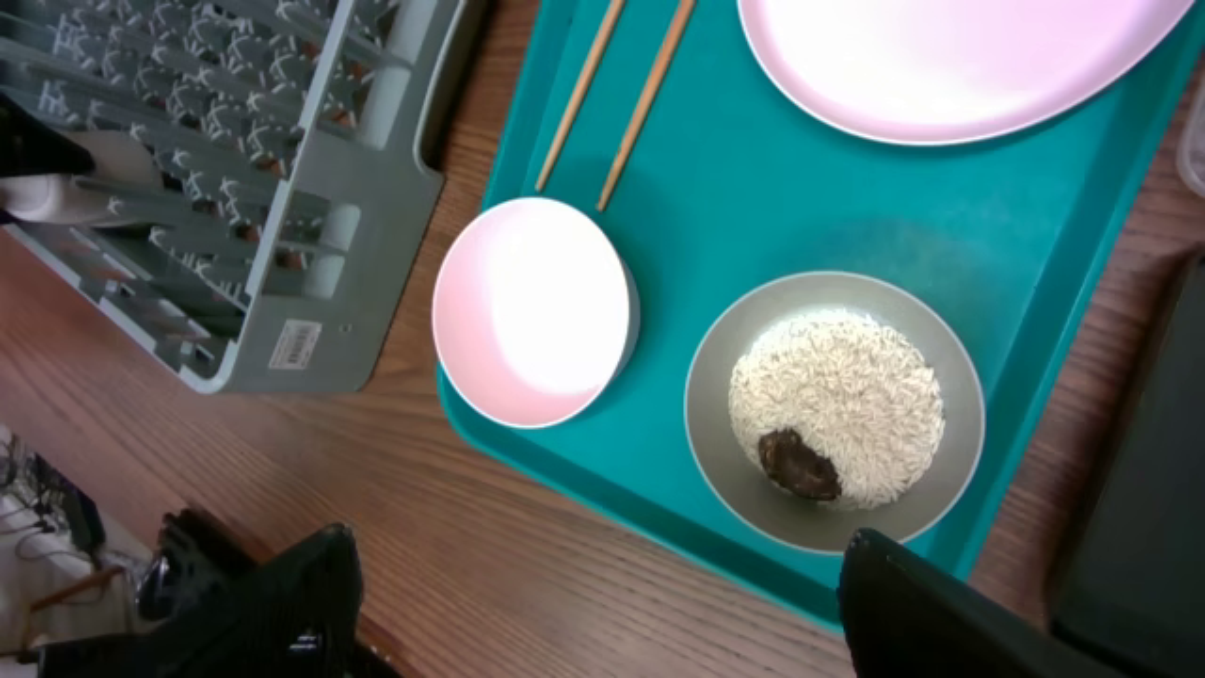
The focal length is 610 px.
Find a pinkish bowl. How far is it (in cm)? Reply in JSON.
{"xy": [537, 304], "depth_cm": 35.7}
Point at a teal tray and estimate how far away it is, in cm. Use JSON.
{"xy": [759, 198], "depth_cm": 31.3}
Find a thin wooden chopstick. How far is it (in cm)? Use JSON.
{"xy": [674, 31], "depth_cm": 32.8}
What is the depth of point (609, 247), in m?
0.30
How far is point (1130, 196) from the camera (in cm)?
24.1
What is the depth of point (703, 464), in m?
0.28
